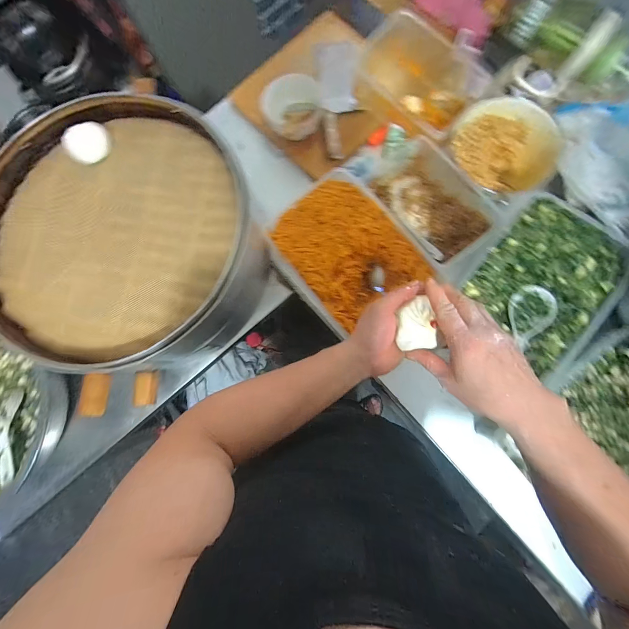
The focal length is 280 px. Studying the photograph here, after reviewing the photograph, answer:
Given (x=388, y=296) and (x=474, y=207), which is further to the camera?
(x=474, y=207)

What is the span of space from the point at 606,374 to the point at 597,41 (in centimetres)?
60.4

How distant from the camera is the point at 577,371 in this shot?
0.50 metres

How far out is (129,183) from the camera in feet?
1.73

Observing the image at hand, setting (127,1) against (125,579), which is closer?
(125,579)

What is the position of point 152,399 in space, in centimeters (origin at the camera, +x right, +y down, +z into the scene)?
(-32.2, 16.8, 56.3)

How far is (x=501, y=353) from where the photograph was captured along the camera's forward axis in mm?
264

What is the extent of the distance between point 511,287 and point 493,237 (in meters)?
0.10

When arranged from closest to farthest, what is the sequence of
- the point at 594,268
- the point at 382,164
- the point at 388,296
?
the point at 388,296 → the point at 594,268 → the point at 382,164

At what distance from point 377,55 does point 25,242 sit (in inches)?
31.30

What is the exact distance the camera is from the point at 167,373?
0.61 m

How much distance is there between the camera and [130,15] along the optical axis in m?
1.12

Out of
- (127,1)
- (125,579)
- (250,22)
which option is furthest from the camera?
(250,22)

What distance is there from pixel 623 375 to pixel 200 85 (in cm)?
185.7

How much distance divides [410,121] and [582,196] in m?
0.36

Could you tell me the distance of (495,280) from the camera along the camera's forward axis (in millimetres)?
520

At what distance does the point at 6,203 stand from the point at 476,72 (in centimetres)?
99.6

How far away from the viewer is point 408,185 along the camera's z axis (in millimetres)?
630

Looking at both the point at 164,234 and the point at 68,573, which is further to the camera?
the point at 164,234

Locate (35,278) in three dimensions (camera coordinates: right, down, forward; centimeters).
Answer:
(-50.0, -6.5, 50.9)

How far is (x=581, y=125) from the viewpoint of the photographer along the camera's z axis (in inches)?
22.40

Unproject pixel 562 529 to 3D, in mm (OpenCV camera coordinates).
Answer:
(245, 212, 281)

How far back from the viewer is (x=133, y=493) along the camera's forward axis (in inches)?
9.41
